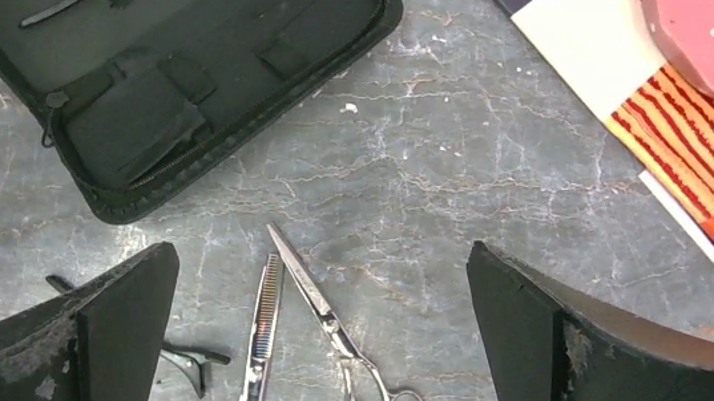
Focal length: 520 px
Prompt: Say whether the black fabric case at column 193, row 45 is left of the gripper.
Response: Yes

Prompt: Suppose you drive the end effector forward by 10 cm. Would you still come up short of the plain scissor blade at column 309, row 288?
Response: No

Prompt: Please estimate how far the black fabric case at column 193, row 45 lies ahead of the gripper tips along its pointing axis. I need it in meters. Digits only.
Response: 0.193

